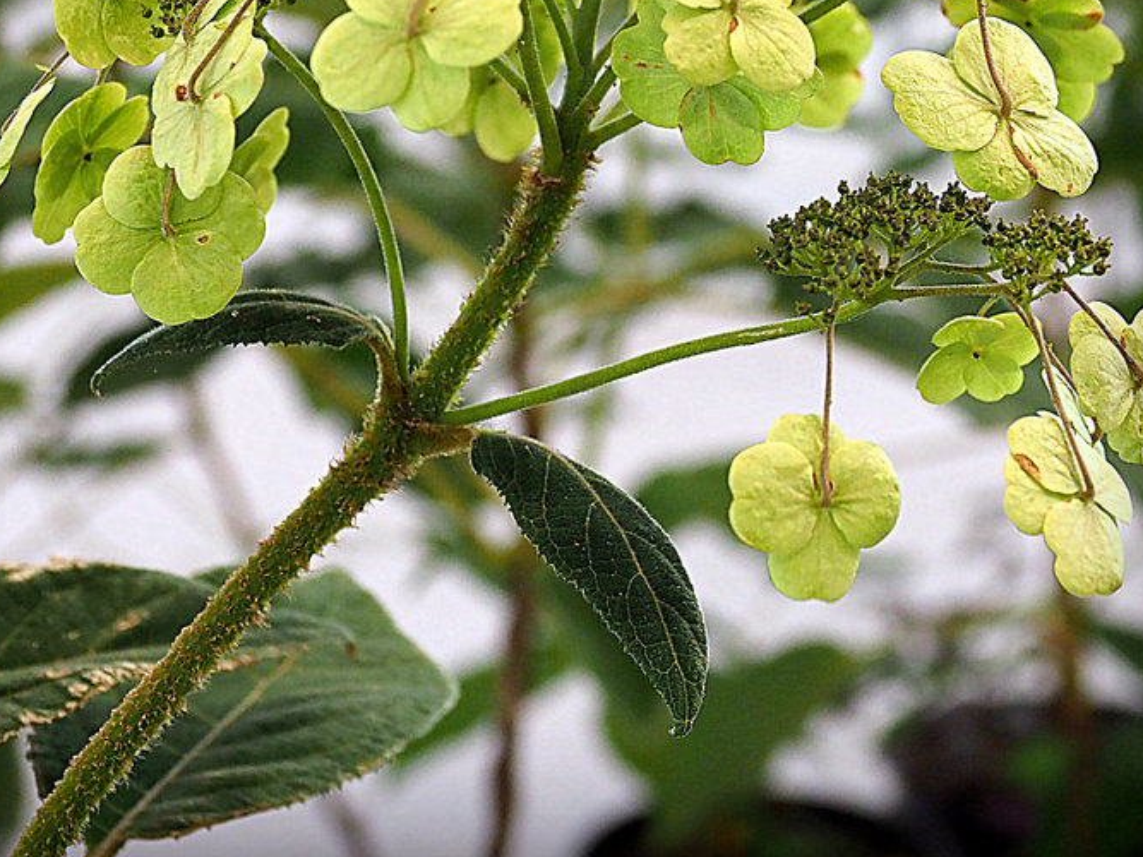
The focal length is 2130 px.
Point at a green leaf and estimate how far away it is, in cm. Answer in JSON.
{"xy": [269, 719], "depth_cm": 38.3}
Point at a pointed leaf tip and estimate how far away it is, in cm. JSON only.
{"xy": [607, 563], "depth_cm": 30.8}
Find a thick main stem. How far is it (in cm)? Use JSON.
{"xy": [283, 554], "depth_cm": 31.0}
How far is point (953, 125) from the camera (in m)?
0.29
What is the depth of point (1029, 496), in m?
0.30
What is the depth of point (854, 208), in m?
0.31
